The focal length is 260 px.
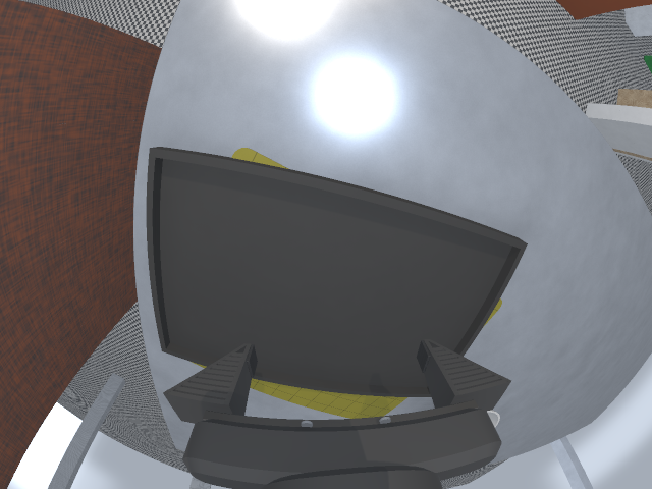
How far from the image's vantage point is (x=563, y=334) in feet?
0.826

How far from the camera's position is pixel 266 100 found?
0.151m

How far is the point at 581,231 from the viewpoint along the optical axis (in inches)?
7.45

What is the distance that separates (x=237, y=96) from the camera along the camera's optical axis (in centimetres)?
14.9

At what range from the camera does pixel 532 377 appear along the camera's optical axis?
0.286 m

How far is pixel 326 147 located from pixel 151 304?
0.218 meters

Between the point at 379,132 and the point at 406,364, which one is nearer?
the point at 379,132

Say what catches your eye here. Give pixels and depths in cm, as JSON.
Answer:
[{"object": "tray", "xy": [313, 273], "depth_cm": 19.8}]

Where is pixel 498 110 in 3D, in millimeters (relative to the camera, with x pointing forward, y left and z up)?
(150, -131, 101)

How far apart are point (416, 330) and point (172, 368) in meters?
0.278

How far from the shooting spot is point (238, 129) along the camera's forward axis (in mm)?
158

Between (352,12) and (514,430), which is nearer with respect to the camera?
(352,12)

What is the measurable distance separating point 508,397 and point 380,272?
0.359 metres

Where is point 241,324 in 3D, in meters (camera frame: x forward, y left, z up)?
(0.218, 0.075, -0.071)

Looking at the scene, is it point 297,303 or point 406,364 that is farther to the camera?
point 406,364

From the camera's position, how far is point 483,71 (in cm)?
13.9

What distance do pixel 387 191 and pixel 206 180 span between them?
0.128 m

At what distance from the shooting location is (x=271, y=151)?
16.5 centimetres
